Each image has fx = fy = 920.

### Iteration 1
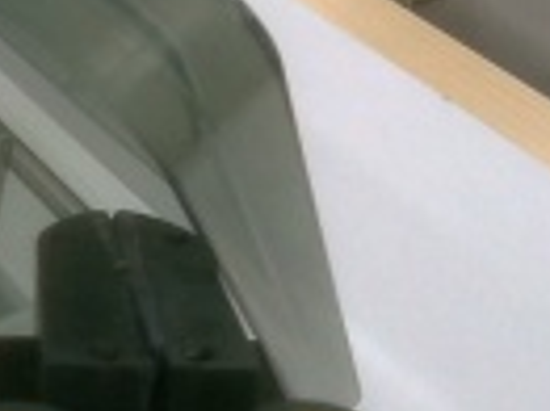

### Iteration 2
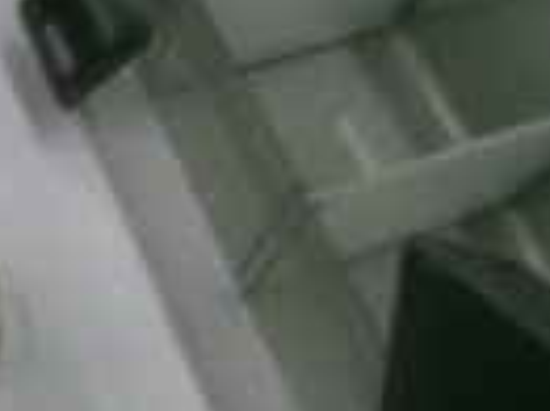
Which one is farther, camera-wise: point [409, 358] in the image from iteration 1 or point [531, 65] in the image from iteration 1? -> point [531, 65] in the image from iteration 1
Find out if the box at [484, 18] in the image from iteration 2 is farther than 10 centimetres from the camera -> yes

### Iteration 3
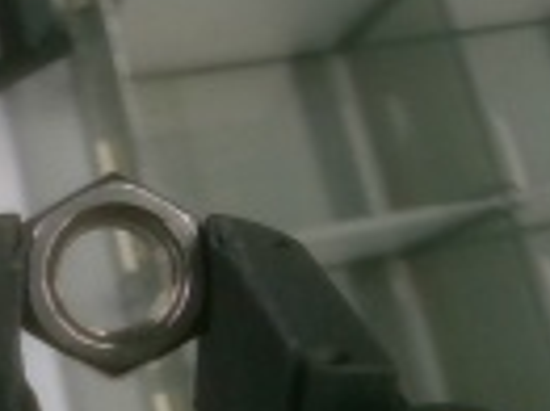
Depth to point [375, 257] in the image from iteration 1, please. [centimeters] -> ~29.7 centimetres

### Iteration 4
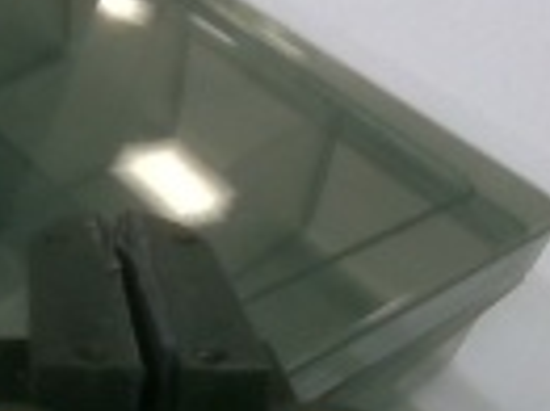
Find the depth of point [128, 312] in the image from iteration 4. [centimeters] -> ~8.5 centimetres

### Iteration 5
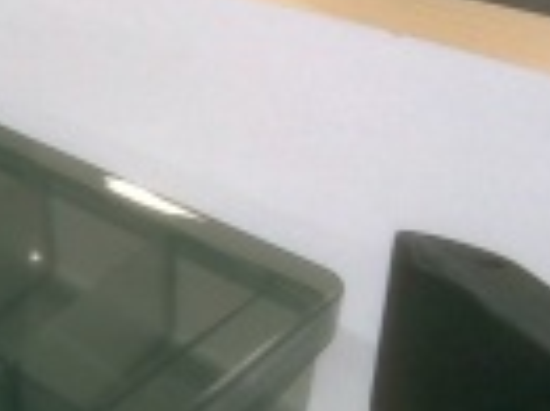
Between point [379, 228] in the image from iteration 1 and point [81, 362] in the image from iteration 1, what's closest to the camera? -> point [81, 362] in the image from iteration 1
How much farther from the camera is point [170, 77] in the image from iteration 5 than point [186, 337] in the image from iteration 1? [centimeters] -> 32.1 centimetres
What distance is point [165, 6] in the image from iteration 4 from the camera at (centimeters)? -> ~24.4 centimetres
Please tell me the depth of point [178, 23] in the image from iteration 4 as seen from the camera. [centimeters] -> ~24.2 centimetres
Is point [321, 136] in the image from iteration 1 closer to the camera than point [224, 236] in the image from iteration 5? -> no
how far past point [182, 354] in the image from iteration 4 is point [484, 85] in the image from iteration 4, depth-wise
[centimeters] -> ~21.9 centimetres
